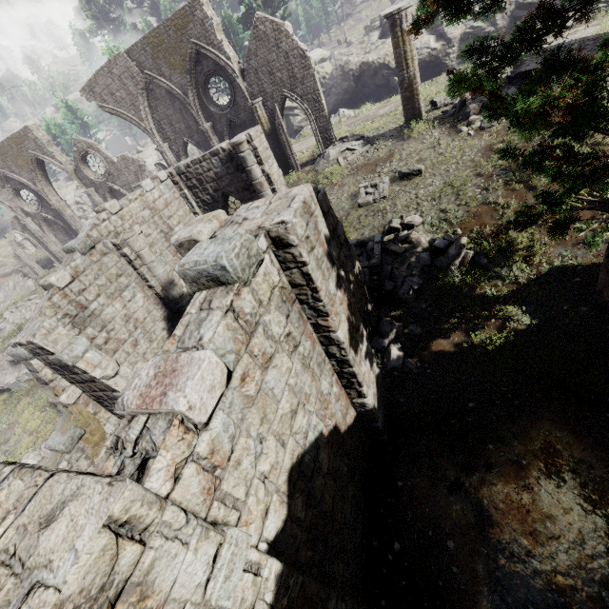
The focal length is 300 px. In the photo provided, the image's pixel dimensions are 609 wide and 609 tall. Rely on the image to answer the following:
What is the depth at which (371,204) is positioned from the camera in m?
13.6

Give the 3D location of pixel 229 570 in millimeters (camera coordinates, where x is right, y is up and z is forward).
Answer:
(-517, -1841, 2107)

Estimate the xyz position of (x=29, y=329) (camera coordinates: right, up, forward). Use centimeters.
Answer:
(-814, -75, 900)

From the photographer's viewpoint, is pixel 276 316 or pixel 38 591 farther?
pixel 276 316

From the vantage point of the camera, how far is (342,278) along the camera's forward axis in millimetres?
5527

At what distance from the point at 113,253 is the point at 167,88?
43.7 ft

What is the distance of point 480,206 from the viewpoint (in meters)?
10.6

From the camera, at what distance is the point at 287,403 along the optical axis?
3963 millimetres

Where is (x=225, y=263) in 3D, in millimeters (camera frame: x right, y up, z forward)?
(-816, 430, 3166)

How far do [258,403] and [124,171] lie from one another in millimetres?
25960

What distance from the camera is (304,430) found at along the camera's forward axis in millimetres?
4309

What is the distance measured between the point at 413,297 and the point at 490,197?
15.7 ft

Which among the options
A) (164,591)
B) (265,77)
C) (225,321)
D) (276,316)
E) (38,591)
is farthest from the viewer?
(265,77)

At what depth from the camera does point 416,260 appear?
9.76 m

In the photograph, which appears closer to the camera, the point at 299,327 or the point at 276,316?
the point at 276,316

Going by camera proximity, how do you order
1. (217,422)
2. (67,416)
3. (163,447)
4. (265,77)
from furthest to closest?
(265,77) → (67,416) → (217,422) → (163,447)

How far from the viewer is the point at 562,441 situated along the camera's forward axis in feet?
19.1

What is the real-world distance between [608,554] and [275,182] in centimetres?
1484

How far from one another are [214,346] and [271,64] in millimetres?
19201

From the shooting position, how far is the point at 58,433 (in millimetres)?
9891

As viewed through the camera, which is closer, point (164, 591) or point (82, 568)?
point (82, 568)

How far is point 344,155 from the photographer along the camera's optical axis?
17250 millimetres

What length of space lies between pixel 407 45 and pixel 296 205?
1558cm
